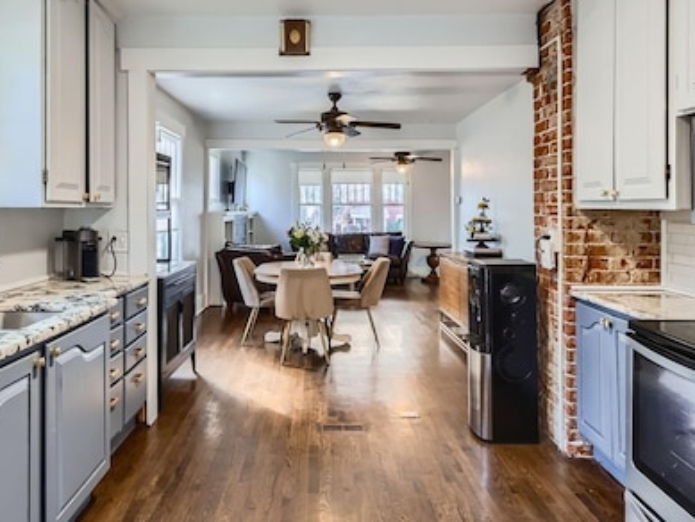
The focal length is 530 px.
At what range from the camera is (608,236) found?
292 cm

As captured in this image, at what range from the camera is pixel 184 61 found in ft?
9.87

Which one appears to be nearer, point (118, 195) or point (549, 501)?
point (549, 501)

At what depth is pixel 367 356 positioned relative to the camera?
15.9 ft

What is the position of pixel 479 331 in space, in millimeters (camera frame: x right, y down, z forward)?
(743, 390, 3144)

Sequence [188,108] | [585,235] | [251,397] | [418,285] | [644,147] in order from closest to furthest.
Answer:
[644,147] → [585,235] → [251,397] → [188,108] → [418,285]

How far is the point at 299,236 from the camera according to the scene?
17.2 feet

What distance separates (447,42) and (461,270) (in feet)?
8.73

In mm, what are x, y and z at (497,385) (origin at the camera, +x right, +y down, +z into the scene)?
(823, 677, 3101)

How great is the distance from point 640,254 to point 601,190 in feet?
1.69

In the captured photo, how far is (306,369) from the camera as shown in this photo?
4.41 m

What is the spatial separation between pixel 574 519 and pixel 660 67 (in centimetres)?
193

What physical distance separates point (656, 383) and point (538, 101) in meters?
1.87

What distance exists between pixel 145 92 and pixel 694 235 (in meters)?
3.05

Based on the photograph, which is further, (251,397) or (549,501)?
(251,397)

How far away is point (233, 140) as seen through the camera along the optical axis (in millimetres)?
6535

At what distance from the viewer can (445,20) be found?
306cm

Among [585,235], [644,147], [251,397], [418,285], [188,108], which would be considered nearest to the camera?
[644,147]

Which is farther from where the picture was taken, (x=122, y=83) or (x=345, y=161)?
(x=345, y=161)

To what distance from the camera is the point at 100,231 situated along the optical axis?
3115 mm

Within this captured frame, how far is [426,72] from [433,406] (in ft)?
7.09

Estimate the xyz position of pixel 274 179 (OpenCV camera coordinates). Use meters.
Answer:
(-1.38, -1.53, 9.66)

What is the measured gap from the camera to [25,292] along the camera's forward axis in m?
2.49
